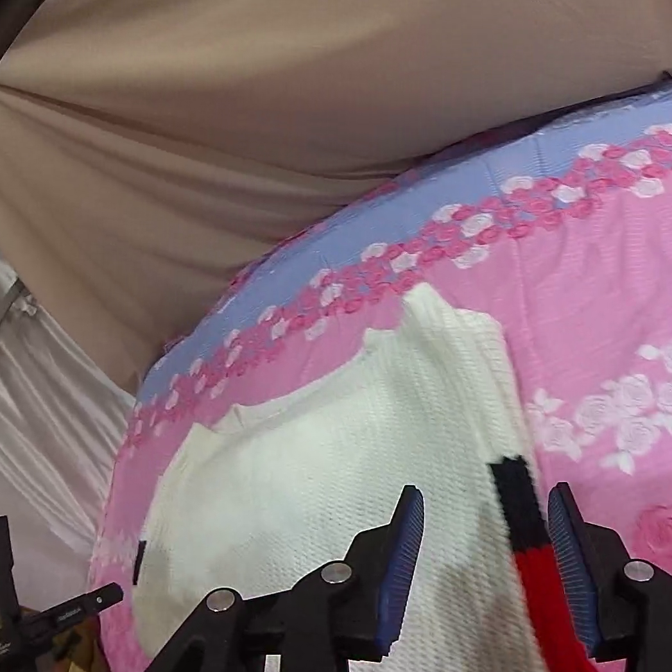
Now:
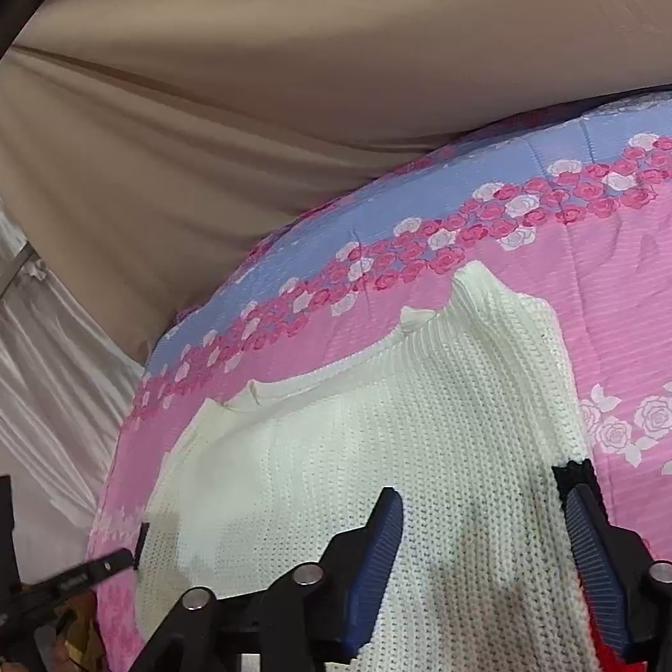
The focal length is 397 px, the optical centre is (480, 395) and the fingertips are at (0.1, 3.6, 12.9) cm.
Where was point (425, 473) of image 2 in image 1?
[384, 478]
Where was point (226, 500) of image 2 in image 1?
[215, 516]
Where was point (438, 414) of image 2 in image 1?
[393, 424]
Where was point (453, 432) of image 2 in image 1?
[406, 439]
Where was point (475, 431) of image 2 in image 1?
[424, 437]
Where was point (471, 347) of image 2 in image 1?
[420, 361]
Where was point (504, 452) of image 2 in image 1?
[449, 454]
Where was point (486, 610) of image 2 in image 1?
[438, 597]
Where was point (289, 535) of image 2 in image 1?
[270, 546]
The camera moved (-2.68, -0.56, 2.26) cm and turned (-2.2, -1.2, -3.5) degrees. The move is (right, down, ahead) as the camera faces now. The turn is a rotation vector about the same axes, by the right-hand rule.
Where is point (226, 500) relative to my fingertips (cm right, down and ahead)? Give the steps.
In image 1: (215, 516)
Lens distortion: too large to triangulate
Depth by eye ~ 27.9 cm
Right of the camera ~ -21.7 cm
Down from the camera ~ 9.0 cm
Offset = (right, down, depth) - fingertips = (-21.7, 9.0, 27.9) - (0.1, 3.6, 12.9) = (-21.8, 5.4, 15.0) cm
Would the fingertips close on that exact spot? no
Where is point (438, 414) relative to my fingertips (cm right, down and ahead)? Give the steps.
In image 1: (393, 424)
Lens distortion: small
With the camera's turn undone = (393, 424) rotated by (2.2, 1.2, 3.5) degrees = (401, 404)
Parallax in x = 401 - 438 = -37 px
Pixels from centre = 401 - 480 = -79 px
Depth = (focal length * move right - pixels from centre * move ahead) / parallax = (397 * (-2.68) - (-79) * 2.26) / (-37) = (-1063.96 - (-178.54)) / (-37) = -885.42 / (-37) = 23.9 cm
Right of the camera = (x - centre x) * depth / focal length = (438 - 480) * 23.9 / 397 = -2.5 cm
Down from the camera = (y - centre y) * depth / focal length = (414 - 395) * 23.9 / 397 = 1.1 cm
Offset = (right, down, depth) - fingertips = (-2.5, 1.1, 23.9) - (0.1, 3.6, 12.9) = (-2.6, -2.5, 11.0) cm
Would the fingertips close on that exact spot? no
